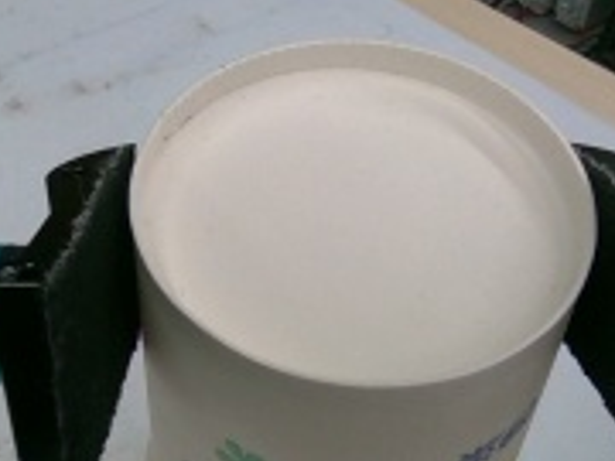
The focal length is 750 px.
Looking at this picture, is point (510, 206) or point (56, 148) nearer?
point (510, 206)

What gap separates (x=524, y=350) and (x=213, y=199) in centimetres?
4.1

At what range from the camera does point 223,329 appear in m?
0.082

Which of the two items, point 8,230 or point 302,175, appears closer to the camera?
point 302,175

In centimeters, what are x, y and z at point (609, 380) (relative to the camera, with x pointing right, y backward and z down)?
(3.9, -9.5, 1.9)

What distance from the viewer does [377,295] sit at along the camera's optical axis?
0.279 ft

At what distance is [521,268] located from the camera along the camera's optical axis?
88mm

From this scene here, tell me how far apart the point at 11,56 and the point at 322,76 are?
16.48 inches

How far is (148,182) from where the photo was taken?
0.305 feet

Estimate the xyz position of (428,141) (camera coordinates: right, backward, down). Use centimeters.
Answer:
(1.6, -10.0, -1.2)

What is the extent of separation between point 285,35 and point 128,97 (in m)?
0.117

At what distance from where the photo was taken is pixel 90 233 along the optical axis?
0.279ft

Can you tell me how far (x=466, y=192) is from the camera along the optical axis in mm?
95

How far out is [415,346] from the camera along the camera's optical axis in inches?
3.18

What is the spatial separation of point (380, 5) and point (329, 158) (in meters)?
0.454

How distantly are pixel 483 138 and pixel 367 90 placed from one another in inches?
0.68

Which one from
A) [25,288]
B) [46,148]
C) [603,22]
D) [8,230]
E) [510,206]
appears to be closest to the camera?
[25,288]

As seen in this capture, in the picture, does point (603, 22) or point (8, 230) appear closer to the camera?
point (8, 230)

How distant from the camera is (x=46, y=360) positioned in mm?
76

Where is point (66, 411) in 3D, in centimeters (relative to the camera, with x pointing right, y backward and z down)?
(-2.6, -7.9, 2.0)

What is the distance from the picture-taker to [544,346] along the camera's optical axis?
8.3cm

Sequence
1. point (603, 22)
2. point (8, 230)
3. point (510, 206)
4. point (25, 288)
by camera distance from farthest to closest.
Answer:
point (603, 22) > point (8, 230) > point (510, 206) > point (25, 288)

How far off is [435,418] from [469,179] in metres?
0.032
